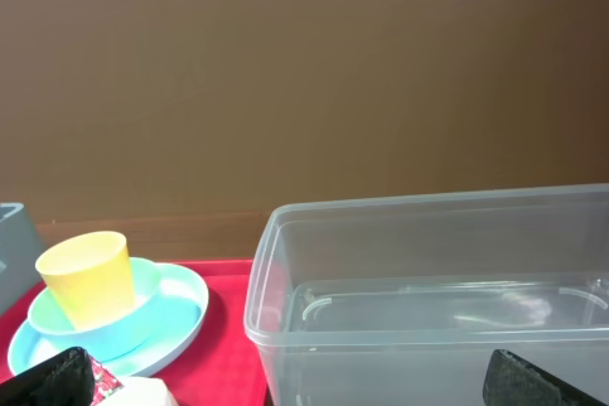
With the yellow cup at (83,265) as the reference, the blue plate at (182,300) lies to the right in the picture.
To line up with the bowl at (109,339), the gripper should sidestep left.
Along the image's vertical axis, the yellow cup at (83,265) is displaced from the bowl at (109,339) in this direction: up.
